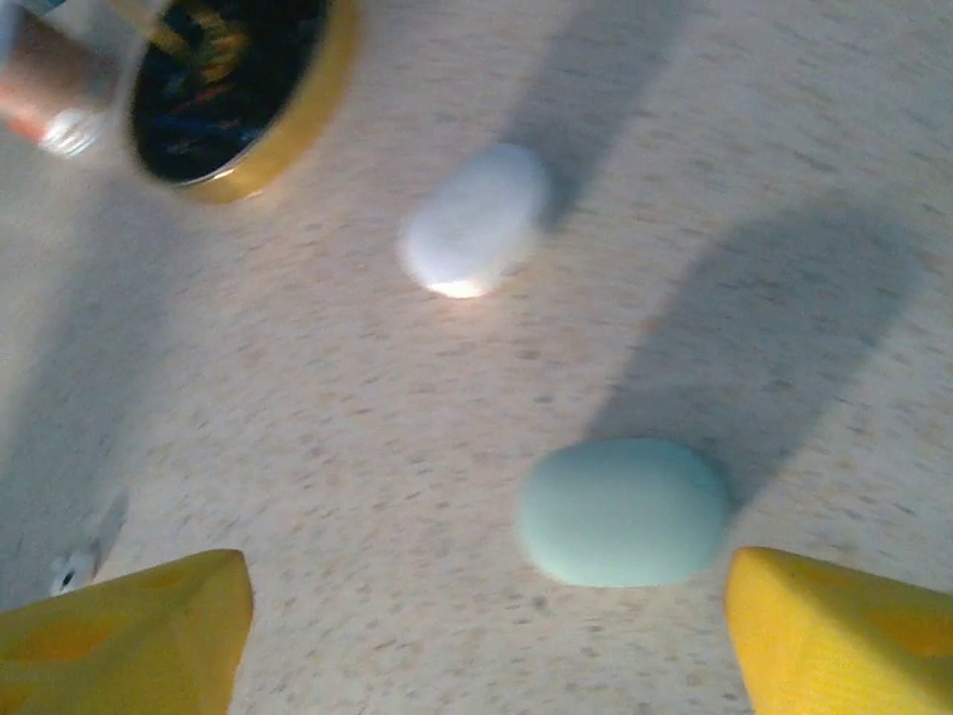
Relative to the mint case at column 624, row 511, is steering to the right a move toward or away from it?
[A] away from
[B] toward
[B] toward
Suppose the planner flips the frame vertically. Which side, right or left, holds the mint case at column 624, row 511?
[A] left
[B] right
[B] right
